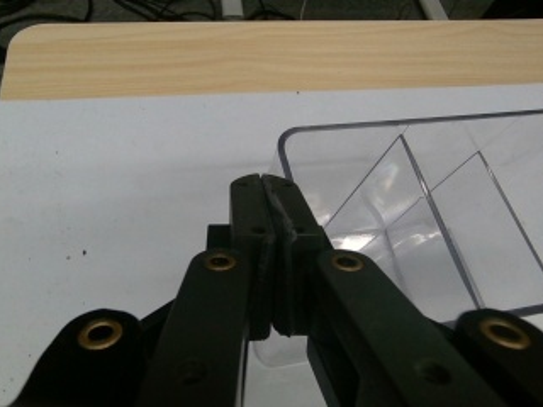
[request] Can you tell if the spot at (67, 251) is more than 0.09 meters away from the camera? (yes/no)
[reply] yes
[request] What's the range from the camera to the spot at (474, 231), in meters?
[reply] 0.238
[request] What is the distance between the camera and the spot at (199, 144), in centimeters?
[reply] 22.3
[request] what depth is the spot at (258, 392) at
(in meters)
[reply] 0.168
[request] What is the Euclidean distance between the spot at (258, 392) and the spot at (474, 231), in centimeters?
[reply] 16.3
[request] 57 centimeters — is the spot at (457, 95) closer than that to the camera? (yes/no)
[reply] yes
